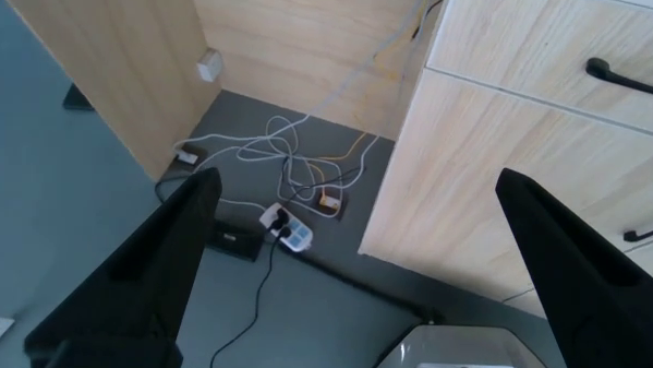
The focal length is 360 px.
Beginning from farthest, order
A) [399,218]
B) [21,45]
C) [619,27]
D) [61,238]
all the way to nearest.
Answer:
[21,45], [61,238], [399,218], [619,27]

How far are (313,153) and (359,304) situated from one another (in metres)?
0.50

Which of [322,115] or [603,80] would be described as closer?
[603,80]

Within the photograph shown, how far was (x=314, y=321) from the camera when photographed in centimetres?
100.2

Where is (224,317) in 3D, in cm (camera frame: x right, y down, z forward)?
(-28.0, 36.5, 99.8)

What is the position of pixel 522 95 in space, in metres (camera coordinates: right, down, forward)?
(0.240, -0.108, 0.440)

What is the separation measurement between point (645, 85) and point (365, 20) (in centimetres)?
68.2

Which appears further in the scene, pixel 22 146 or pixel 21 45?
pixel 21 45

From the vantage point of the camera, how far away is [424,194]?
688 millimetres

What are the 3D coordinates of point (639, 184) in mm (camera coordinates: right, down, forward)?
(434, 0, 495)

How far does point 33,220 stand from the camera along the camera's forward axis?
1.09 metres

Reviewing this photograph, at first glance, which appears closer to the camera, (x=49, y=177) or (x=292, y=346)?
(x=292, y=346)

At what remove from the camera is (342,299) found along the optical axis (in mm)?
1031

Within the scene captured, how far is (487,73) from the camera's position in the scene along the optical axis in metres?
0.43

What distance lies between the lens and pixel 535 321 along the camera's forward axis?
3.314ft

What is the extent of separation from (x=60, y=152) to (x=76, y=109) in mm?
170

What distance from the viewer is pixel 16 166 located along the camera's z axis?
1.17 meters

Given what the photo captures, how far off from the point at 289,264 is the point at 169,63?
66.8cm

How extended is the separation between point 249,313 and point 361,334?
31.5cm

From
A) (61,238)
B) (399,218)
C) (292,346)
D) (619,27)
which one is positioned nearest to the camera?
(619,27)

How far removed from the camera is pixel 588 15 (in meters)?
0.34

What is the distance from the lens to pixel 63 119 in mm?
1255

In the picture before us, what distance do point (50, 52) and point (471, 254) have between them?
0.98 meters
